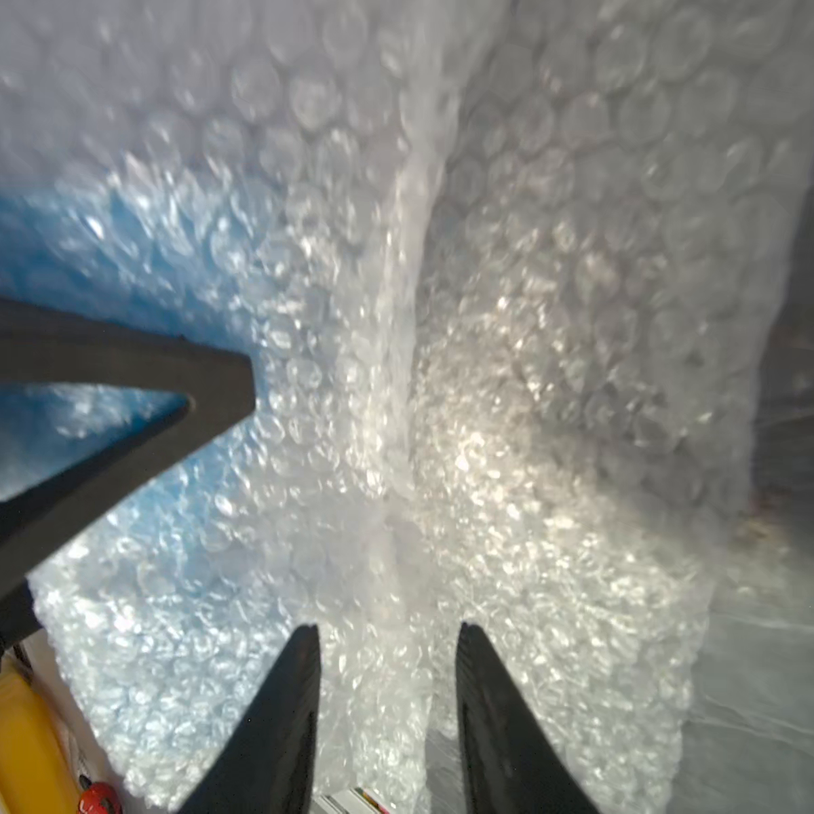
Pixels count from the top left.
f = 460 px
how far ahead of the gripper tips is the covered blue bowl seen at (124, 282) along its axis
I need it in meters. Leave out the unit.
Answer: 0.032
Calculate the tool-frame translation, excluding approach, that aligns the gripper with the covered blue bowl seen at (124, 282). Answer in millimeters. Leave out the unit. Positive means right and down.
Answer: [-55, -65]
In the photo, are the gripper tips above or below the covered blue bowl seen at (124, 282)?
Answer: below
